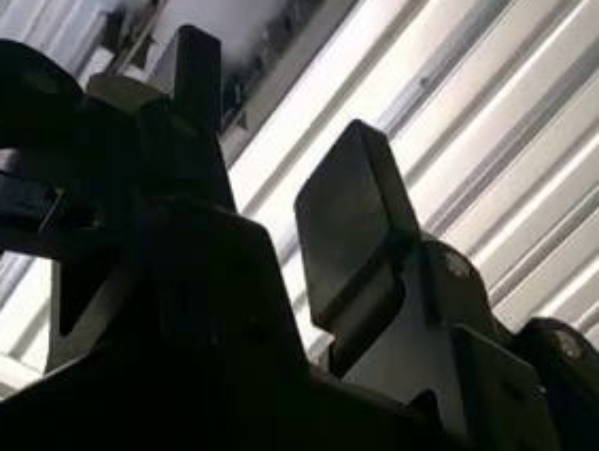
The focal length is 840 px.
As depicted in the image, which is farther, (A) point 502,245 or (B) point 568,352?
(A) point 502,245

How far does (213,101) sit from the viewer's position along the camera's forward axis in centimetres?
12.3

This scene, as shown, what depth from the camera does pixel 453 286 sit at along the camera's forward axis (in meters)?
0.115

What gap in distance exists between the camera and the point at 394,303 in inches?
4.58

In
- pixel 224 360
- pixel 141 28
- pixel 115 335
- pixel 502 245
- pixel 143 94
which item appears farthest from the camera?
pixel 502 245

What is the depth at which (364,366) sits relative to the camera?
0.120m

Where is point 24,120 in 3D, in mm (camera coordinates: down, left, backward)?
(-12, 33, -97)

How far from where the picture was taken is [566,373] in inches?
4.34

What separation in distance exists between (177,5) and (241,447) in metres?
0.199

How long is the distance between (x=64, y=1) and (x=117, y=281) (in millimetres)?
166

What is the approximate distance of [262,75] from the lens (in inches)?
10.25

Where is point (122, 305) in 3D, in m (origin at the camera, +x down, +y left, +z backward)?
(0.009, 0.020, -0.095)

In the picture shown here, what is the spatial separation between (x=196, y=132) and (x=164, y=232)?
0.078 feet

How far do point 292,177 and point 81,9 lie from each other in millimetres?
93

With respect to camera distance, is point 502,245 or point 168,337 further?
point 502,245

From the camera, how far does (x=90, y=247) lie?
0.343 ft

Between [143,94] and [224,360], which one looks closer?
[224,360]

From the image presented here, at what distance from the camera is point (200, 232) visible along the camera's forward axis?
0.303 feet

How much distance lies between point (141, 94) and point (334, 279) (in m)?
0.041

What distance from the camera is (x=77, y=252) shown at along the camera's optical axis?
10.4 cm

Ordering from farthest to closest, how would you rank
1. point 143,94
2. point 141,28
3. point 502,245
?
point 502,245 → point 141,28 → point 143,94

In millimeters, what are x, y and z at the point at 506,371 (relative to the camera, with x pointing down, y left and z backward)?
(16, -23, -97)

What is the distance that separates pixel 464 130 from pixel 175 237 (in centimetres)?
21.2
